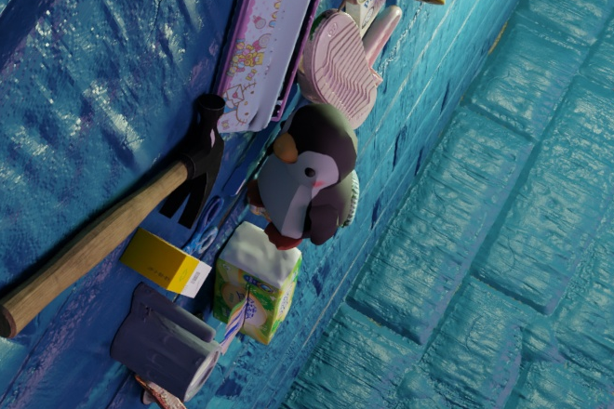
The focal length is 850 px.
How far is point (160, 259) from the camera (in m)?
0.897
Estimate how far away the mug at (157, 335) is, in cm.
98.9
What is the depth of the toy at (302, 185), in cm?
107.5
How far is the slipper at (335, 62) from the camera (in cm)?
111.4
